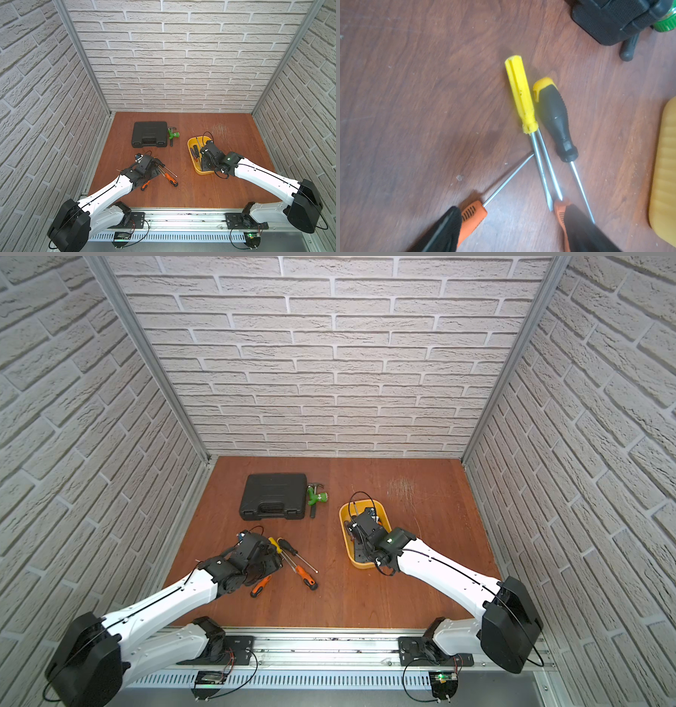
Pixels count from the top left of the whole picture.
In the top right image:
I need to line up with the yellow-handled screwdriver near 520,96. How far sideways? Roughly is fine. 6 mm right.
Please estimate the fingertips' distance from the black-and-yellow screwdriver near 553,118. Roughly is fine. 85 mm.
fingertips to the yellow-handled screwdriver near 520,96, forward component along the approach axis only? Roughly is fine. 69 mm.
